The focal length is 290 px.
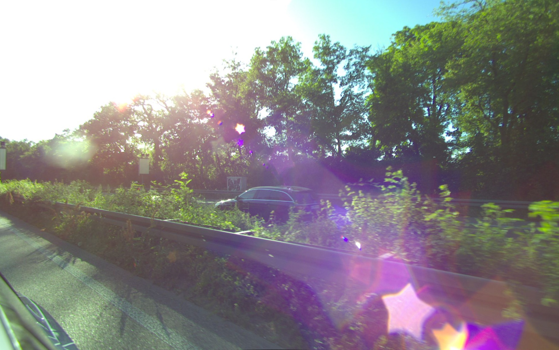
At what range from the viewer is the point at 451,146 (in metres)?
16.5

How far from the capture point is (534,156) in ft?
47.5

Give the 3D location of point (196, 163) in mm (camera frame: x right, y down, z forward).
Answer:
(-9487, -1263, 35144)

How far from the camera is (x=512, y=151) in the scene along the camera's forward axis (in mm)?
15074

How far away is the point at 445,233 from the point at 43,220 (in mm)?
13347

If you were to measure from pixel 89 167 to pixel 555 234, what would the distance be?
65.3 m

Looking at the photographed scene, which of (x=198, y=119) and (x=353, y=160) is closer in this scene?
(x=353, y=160)

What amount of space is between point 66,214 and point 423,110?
57.1ft

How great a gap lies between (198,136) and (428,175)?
65.3 ft

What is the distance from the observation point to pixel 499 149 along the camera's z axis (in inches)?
600

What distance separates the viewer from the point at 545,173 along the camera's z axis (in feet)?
46.4

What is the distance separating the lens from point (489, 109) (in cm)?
2033

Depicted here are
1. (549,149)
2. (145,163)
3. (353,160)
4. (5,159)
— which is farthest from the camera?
(145,163)

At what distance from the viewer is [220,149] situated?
28013 mm

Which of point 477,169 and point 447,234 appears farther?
point 477,169

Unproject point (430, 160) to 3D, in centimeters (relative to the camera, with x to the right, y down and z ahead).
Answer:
(928, -76, 1735)

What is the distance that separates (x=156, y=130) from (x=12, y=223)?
28.8m

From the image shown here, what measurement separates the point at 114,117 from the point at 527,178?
44896 millimetres

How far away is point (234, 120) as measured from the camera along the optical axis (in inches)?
1015

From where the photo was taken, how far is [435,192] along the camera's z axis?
1738cm

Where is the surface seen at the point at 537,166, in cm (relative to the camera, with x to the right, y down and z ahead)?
(1284, -36, 1423)

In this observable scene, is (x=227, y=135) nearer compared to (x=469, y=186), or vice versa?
(x=469, y=186)

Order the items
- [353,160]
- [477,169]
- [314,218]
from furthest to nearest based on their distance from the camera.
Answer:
[353,160] > [477,169] > [314,218]
